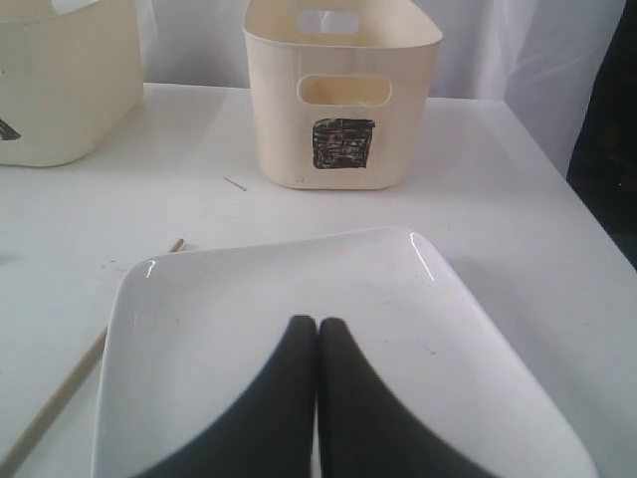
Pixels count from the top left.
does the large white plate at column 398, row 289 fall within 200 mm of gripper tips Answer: no
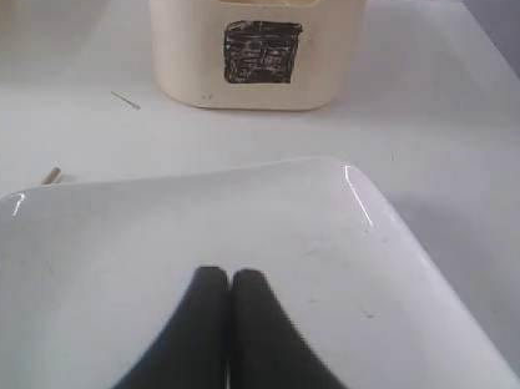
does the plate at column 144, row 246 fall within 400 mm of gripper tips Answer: yes
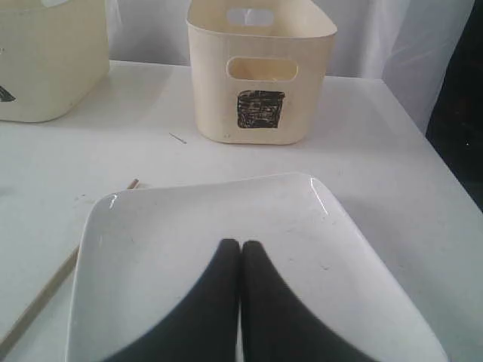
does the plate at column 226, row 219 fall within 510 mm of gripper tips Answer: yes
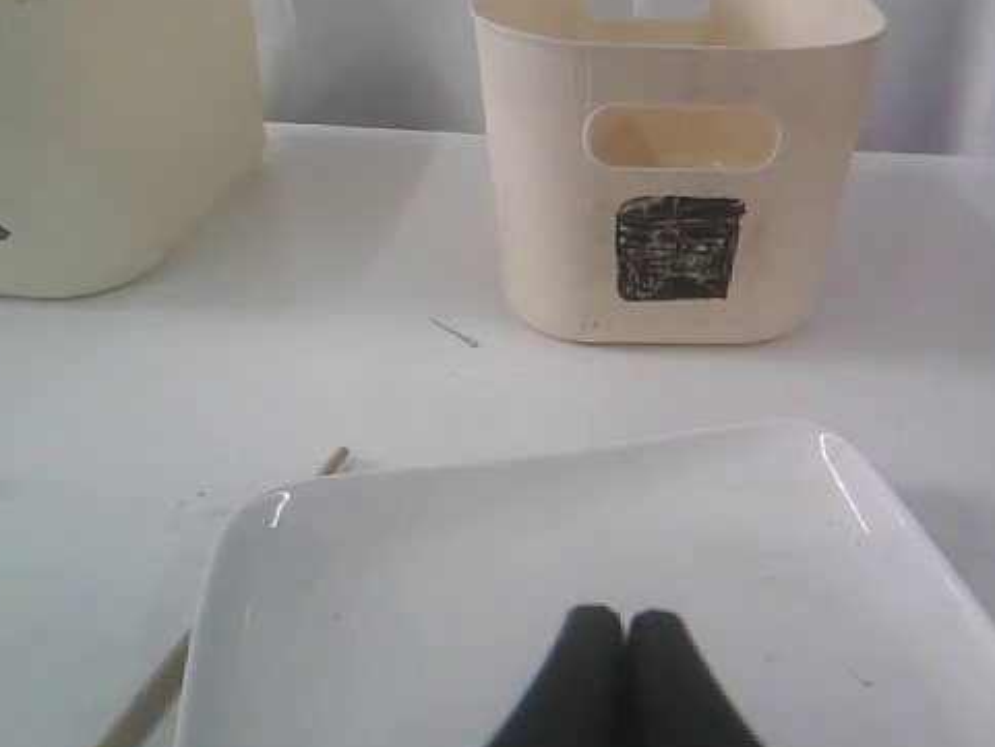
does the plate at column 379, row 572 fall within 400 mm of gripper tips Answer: yes
